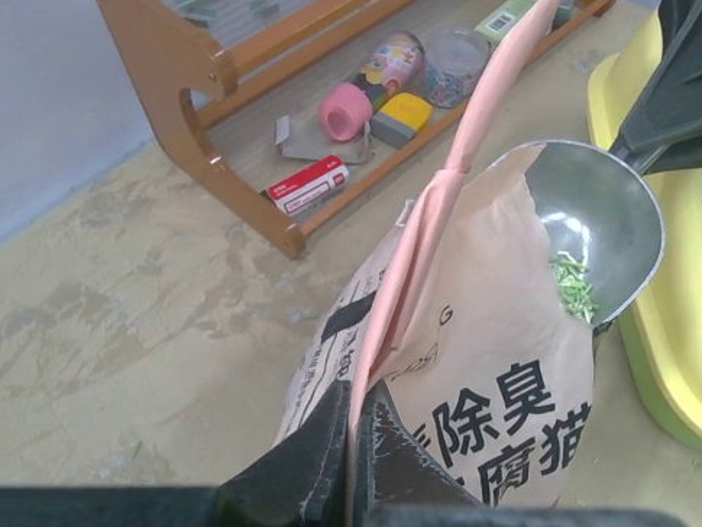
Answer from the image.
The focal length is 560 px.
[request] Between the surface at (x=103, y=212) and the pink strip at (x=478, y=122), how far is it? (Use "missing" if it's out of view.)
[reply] 44.8 centimeters.
